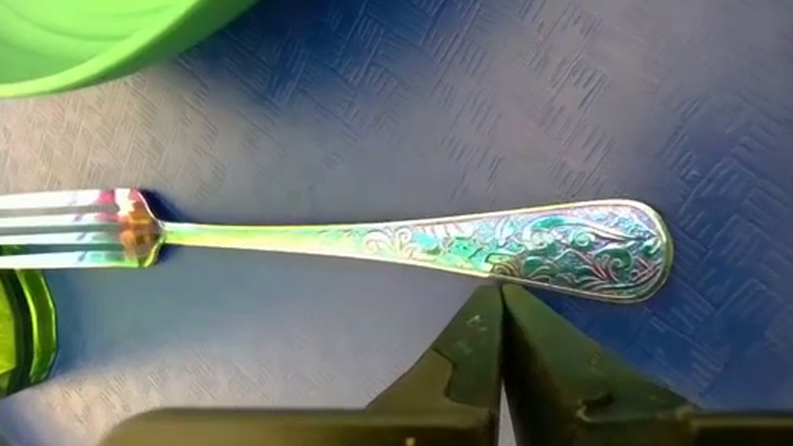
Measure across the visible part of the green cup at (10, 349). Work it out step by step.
Real size ~ 4.3 cm
Opposite edges: (10, 271), (10, 393)
Size in pixels = 393 - 271 = 122 px
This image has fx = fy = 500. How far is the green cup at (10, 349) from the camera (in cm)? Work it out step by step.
Depth = focal length * real size / size in pixels = 500 * 4.3 / 122 = 17.6 cm
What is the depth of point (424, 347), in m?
0.119
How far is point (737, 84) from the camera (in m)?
0.087
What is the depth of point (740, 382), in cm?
9.4
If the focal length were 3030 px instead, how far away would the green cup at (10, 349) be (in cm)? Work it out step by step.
Depth = focal length * real size / size in pixels = 3030 * 4.3 / 122 = 106.8 cm
